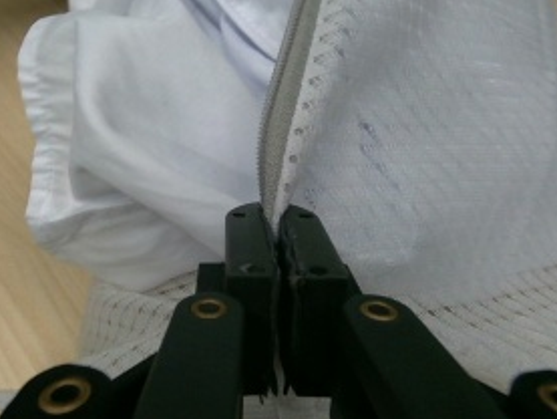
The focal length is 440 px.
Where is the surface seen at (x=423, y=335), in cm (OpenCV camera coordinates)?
(2.0, 1.8, 6.5)

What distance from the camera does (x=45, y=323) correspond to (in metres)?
0.165

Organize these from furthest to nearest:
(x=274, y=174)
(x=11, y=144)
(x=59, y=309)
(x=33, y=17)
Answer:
(x=33, y=17), (x=11, y=144), (x=59, y=309), (x=274, y=174)

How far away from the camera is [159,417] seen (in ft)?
0.156

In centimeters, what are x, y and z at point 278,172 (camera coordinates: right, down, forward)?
(0.0, -0.9, 11.0)

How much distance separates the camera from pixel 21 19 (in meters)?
0.263

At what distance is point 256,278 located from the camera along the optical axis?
0.246ft

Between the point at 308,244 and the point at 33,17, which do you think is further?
the point at 33,17

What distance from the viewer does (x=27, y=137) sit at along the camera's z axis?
8.35 inches

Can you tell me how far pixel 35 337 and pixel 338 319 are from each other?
0.462 ft

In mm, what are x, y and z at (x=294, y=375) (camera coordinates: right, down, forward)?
(3, 29, 77)

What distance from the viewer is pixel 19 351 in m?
0.158

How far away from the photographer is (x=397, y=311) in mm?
71

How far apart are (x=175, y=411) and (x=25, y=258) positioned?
0.533 feet

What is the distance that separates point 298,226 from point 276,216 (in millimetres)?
13

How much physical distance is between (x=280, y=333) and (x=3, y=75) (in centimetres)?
24.3

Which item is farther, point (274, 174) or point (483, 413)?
point (274, 174)

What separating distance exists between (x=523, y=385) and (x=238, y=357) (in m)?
0.036

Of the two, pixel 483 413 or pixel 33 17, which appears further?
pixel 33 17

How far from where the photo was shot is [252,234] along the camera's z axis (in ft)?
0.297

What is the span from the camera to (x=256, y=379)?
0.251ft

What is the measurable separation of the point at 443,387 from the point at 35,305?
0.541 feet

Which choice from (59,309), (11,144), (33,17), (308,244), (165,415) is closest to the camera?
(165,415)
